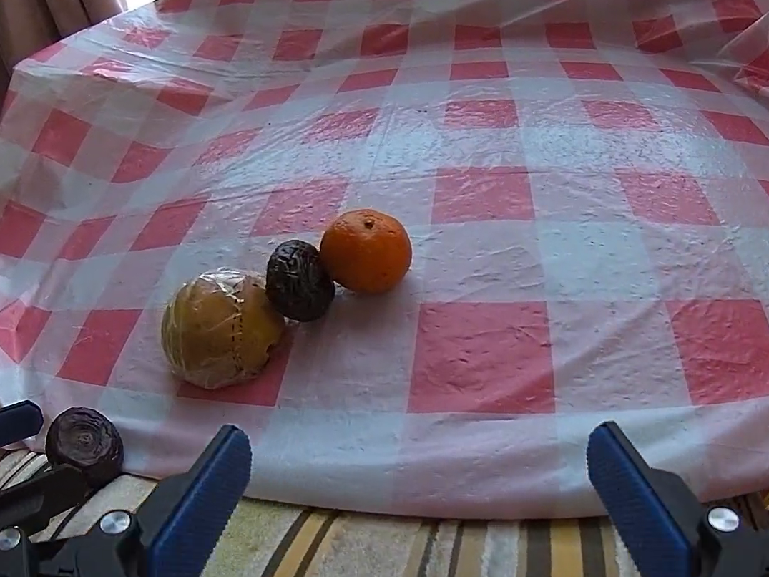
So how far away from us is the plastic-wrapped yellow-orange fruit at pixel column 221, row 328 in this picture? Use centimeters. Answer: roughly 18 cm
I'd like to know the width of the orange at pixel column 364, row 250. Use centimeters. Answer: roughly 4 cm
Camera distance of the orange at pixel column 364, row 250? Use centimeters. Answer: roughly 19 cm
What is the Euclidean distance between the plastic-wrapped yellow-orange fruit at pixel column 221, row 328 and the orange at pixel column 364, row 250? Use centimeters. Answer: roughly 7 cm
